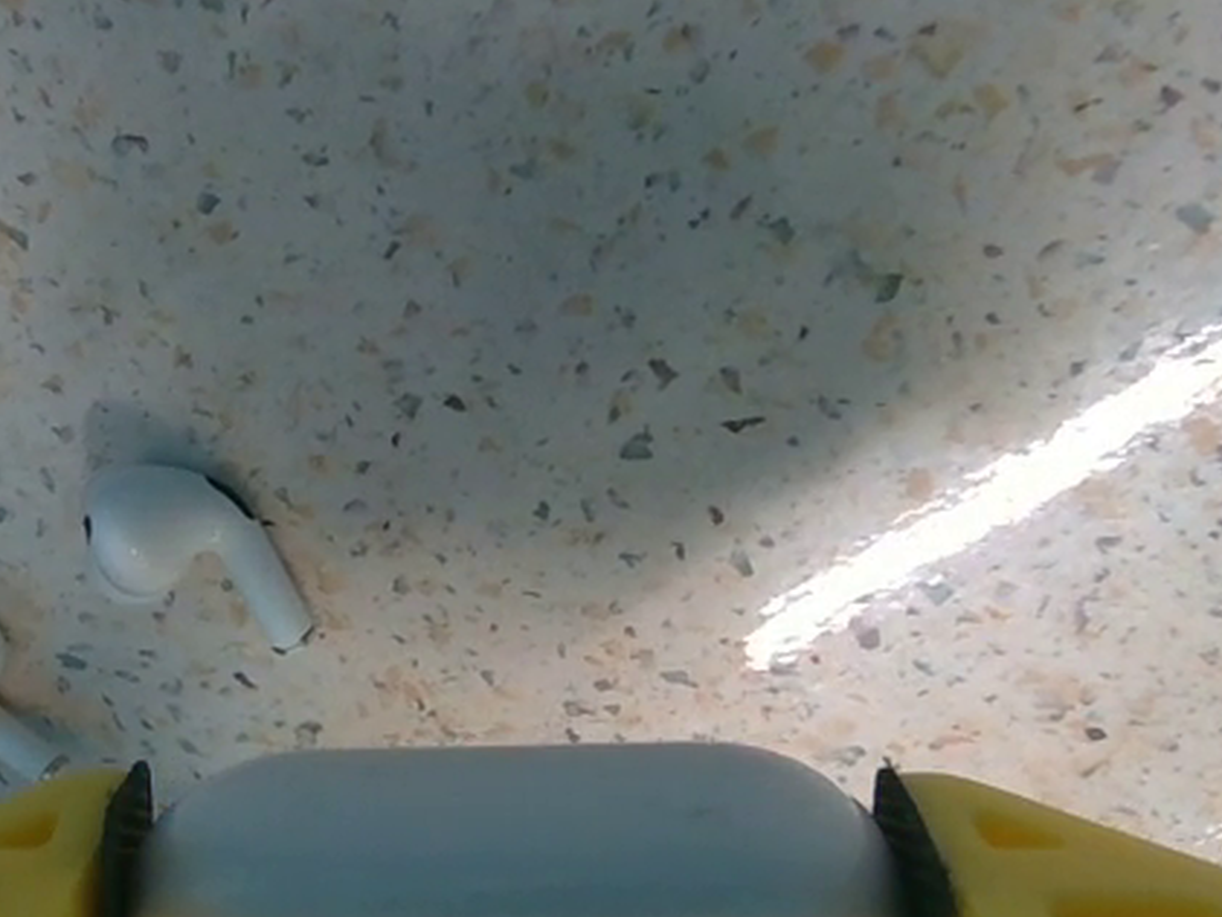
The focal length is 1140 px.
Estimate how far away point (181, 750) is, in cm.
17.4
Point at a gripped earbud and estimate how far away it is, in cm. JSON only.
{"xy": [155, 517], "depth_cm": 13.5}
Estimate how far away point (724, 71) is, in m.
0.104
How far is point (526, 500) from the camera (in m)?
0.133
